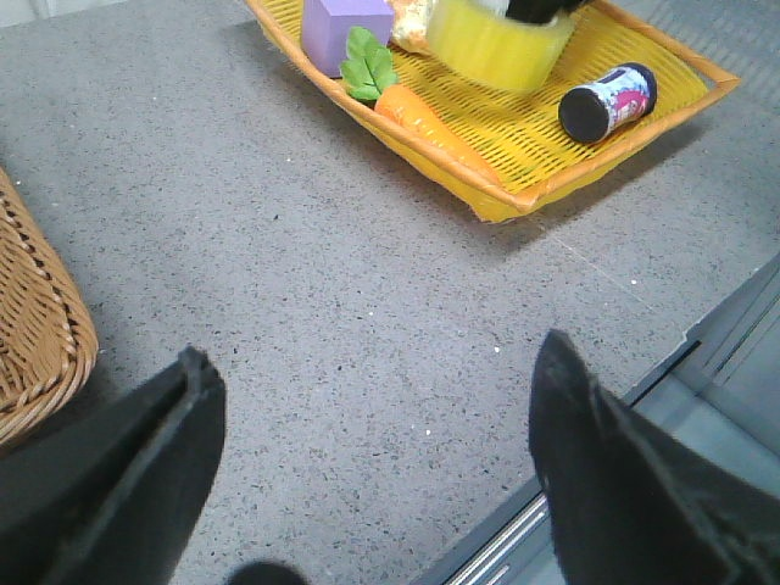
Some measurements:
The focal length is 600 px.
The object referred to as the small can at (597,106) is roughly 3.4 in long.
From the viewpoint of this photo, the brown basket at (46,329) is 11.2 in away.
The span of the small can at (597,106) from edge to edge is 1.6 in.
